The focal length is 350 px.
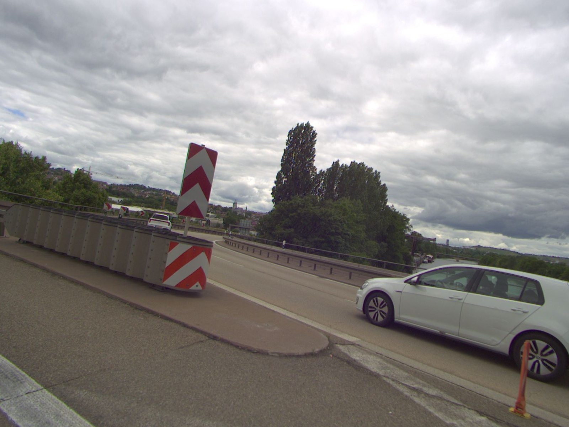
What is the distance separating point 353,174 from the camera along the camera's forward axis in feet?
227

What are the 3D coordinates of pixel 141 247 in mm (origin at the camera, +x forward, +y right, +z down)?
(5975, -2364, 545)

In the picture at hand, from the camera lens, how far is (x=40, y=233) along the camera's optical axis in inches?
324

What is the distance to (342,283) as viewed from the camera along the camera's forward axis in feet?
49.4

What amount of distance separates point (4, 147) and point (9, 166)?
4.78 ft

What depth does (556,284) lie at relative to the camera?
4.75m

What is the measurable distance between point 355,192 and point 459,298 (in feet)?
212

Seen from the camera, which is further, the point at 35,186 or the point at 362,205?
the point at 362,205

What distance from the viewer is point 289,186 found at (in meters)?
46.7

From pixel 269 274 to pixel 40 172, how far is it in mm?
23395

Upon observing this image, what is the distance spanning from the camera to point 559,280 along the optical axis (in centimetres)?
478

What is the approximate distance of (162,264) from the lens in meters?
5.83

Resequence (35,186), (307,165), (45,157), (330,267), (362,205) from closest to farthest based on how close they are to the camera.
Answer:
(330,267)
(35,186)
(45,157)
(307,165)
(362,205)

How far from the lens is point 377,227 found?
245 feet

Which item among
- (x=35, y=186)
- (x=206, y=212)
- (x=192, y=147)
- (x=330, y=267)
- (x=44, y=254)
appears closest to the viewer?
(x=192, y=147)

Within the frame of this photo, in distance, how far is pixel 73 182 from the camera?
1527 inches

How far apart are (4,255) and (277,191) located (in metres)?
39.8

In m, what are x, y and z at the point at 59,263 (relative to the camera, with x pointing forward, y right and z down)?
(7.29, -4.45, 0.96)

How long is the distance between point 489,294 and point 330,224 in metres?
36.8

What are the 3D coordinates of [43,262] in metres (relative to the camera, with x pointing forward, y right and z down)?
(7.16, -4.68, 0.93)

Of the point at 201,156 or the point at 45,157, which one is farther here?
the point at 45,157

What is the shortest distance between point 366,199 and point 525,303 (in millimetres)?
65407

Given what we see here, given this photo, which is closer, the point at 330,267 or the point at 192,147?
the point at 192,147
